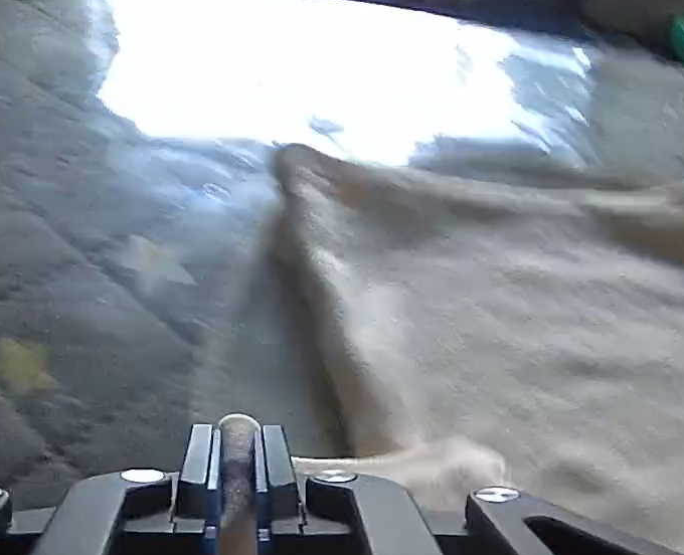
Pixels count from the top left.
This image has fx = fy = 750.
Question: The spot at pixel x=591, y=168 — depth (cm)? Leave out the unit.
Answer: 43.5

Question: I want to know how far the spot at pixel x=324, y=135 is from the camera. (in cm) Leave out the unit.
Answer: 38.4

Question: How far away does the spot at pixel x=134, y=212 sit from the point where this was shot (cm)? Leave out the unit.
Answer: 29.2

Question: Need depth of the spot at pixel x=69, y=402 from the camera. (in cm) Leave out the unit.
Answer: 20.6

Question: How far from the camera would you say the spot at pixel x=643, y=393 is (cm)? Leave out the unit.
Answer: 26.9

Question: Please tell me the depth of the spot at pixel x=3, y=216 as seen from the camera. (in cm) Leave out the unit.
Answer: 27.0

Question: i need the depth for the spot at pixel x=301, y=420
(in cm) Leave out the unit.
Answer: 22.0

